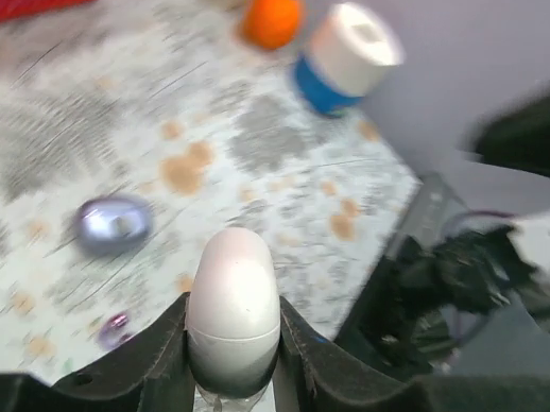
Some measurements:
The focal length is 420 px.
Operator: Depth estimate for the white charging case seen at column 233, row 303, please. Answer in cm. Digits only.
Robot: 10.4
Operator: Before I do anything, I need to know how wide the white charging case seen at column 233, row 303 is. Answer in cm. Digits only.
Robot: 2.4
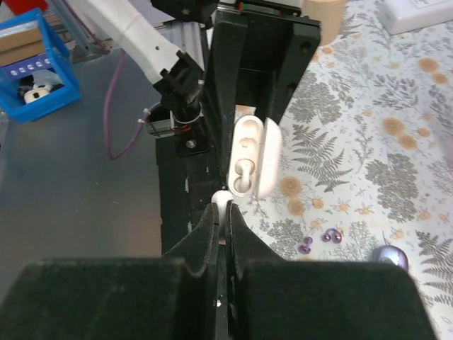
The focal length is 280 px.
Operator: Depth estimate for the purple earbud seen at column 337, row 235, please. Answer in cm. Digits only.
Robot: 45.3
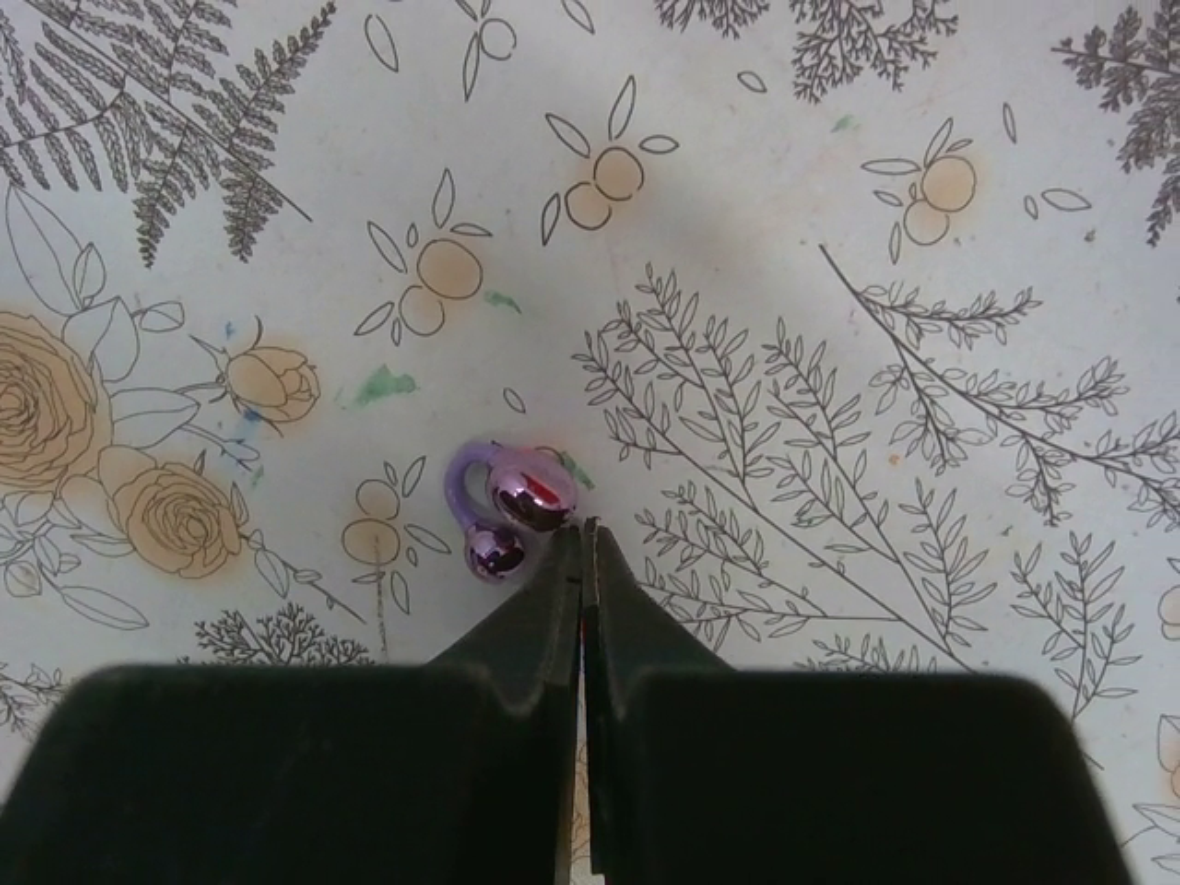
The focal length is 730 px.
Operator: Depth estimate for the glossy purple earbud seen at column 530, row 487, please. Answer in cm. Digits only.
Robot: 14.5
